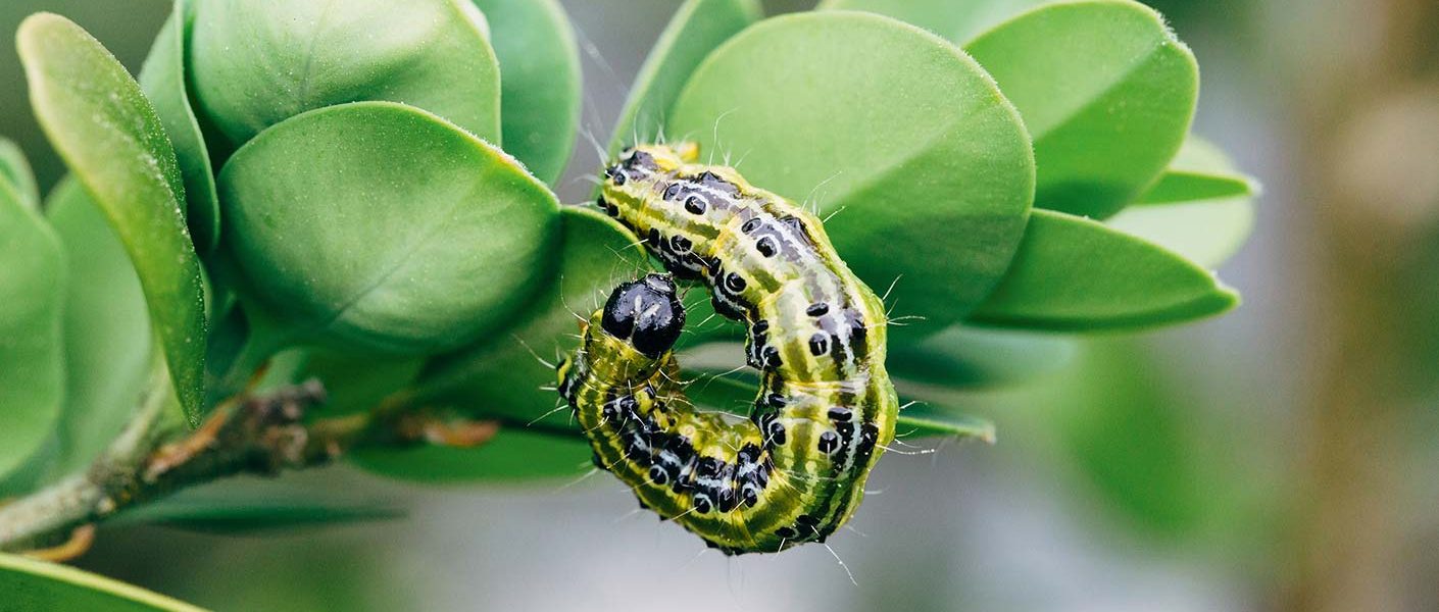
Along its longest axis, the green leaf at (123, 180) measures 1.7 cm.
